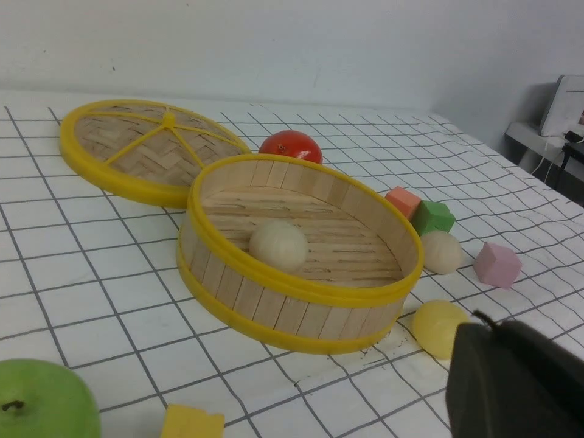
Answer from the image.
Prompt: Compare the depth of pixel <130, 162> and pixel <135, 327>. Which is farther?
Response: pixel <130, 162>

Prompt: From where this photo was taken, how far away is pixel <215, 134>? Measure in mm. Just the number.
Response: 667

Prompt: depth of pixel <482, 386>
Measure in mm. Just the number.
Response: 94

